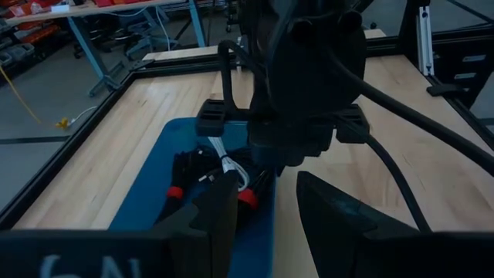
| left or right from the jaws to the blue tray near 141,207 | left |
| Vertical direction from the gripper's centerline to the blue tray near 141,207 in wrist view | down |
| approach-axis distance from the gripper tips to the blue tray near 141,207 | 17.7 centimetres |
